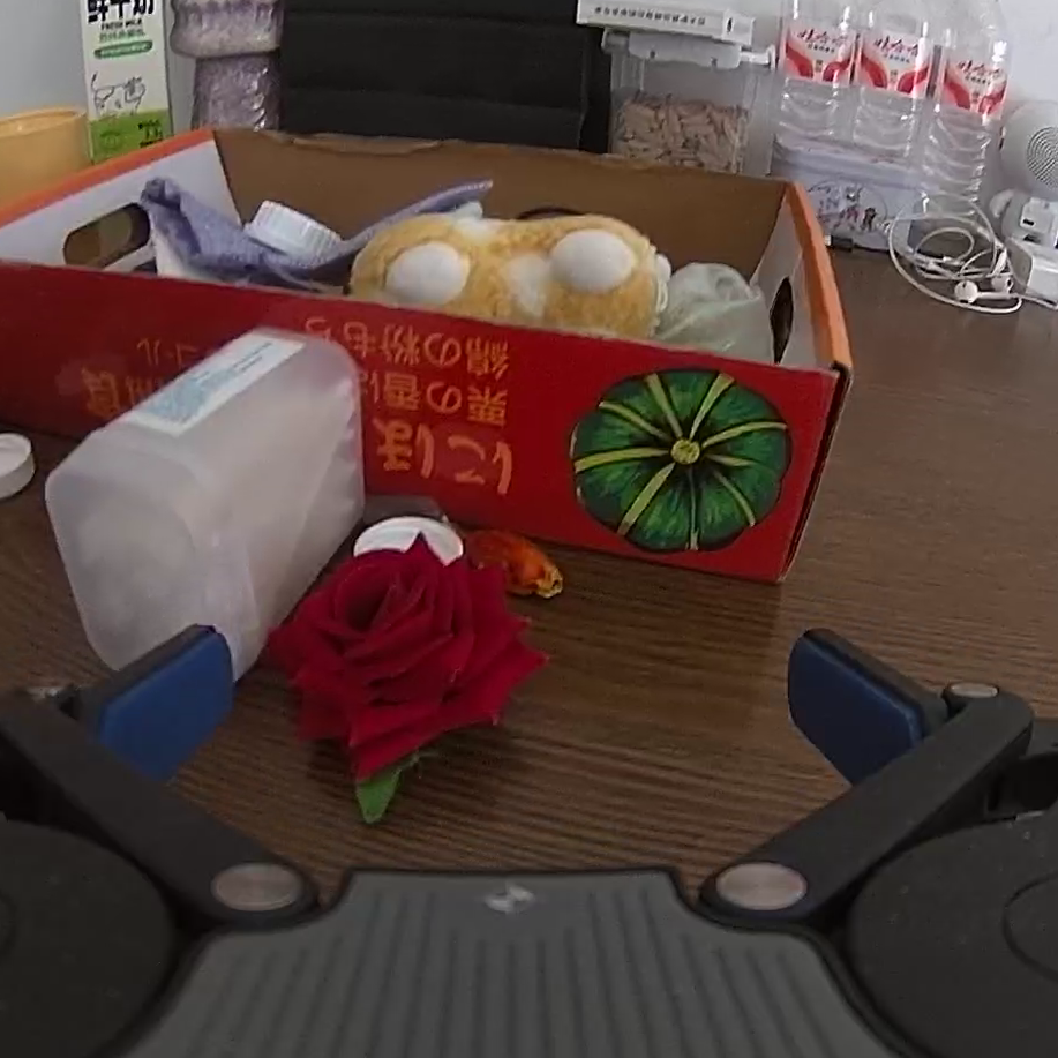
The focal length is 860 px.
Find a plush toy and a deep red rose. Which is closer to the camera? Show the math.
Plush toy: at (511, 276), depth ≈ 26.1 cm
Deep red rose: at (413, 645), depth ≈ 17.5 cm
Depths: 17.5 < 26.1
Answer: deep red rose
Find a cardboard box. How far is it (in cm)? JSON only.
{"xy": [396, 409], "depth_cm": 24.3}
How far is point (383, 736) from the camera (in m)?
0.172
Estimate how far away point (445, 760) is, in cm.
18.7
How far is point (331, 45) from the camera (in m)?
0.626
